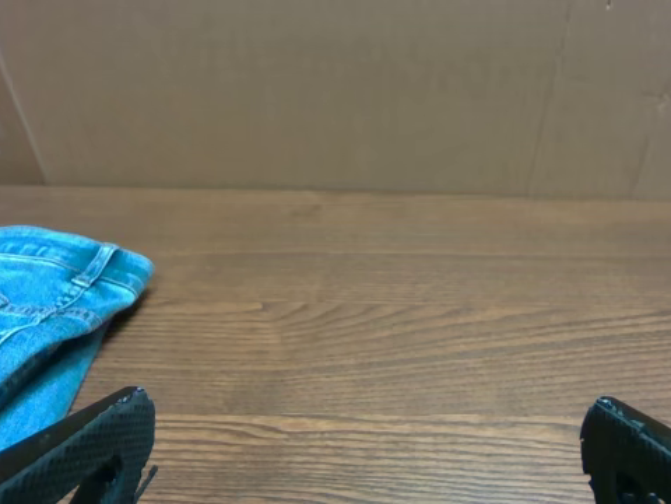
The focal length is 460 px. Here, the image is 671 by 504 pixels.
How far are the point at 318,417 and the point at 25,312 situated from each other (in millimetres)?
214

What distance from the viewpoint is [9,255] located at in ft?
1.223

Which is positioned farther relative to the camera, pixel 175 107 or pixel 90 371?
pixel 175 107

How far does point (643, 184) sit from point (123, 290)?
2.095 ft

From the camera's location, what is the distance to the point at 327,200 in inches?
23.54

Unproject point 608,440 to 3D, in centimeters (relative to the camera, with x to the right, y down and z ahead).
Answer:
(5.2, 3.6, 8.2)

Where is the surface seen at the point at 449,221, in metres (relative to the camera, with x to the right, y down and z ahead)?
(0.139, -0.036, 0.542)

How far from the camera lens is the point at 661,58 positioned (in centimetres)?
50.5

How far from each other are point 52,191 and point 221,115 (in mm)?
252

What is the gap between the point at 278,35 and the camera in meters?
0.532

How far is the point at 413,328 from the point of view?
1.222 ft

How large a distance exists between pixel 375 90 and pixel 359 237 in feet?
0.616

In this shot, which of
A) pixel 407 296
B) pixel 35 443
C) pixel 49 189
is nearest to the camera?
pixel 35 443

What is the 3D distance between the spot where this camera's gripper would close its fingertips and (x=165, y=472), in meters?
0.222

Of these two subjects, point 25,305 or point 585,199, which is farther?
point 585,199

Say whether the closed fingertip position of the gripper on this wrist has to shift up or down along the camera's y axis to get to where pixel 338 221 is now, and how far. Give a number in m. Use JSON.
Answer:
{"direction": "up", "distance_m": 0.070}

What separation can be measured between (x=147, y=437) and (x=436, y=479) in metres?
0.208

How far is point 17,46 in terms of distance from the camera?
56.9 centimetres

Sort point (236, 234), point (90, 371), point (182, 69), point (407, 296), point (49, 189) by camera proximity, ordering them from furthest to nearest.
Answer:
point (49, 189), point (182, 69), point (236, 234), point (407, 296), point (90, 371)

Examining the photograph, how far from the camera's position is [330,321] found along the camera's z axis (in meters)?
0.384

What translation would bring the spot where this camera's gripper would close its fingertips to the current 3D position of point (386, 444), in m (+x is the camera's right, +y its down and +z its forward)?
(0.025, 0.085, 0.183)

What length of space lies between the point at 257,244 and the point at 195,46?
0.825ft

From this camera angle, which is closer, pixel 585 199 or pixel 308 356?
pixel 308 356

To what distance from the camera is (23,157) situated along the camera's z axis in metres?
0.644

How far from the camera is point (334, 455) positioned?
273mm

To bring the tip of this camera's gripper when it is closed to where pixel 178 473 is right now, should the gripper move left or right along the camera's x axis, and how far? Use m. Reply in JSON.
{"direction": "left", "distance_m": 0.096}

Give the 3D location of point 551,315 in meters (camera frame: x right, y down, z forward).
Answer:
(0.190, 0.056, 0.383)
